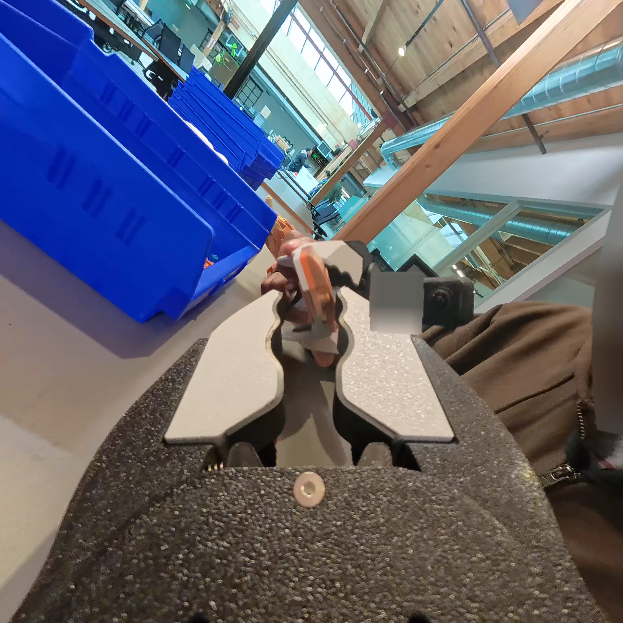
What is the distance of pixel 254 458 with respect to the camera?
5.8 cm

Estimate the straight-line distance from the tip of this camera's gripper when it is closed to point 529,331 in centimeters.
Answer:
33.0

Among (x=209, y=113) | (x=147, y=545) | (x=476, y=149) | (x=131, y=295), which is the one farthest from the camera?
(x=476, y=149)

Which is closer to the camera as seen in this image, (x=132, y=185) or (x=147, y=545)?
(x=147, y=545)

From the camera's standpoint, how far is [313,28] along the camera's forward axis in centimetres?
499.0

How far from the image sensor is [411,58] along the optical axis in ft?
13.876

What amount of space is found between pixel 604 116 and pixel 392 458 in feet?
13.390

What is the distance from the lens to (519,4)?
142.2 cm

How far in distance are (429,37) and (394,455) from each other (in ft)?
17.979

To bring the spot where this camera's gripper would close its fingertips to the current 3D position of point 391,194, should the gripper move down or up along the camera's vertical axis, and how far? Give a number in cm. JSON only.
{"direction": "up", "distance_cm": 72.6}

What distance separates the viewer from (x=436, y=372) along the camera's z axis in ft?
0.261

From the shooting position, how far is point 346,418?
71mm

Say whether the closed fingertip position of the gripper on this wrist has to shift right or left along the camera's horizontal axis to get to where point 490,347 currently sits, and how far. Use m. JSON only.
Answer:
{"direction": "right", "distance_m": 0.235}

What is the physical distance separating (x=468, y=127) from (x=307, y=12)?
513.6 cm

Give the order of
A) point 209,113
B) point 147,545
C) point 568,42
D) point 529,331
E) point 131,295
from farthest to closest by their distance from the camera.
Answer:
point 568,42 → point 209,113 → point 529,331 → point 131,295 → point 147,545

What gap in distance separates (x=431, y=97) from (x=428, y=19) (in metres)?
1.254

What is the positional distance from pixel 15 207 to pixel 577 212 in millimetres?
3189

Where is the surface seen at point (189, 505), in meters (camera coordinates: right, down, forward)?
(-0.022, 0.035, 0.047)

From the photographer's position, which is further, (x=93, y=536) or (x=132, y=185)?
(x=132, y=185)

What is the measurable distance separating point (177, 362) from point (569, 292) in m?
2.515

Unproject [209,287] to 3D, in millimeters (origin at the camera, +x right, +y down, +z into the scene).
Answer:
(-83, -20, 214)

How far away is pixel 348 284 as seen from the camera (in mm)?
213

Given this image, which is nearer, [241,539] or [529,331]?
[241,539]

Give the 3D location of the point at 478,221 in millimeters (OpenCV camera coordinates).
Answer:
(2435, -1316, 3805)

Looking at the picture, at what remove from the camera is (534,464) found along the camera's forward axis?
0.226m

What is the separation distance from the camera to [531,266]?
82.53 inches

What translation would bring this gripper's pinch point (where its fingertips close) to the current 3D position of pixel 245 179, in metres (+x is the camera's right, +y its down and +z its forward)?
(-0.220, -0.433, 0.730)
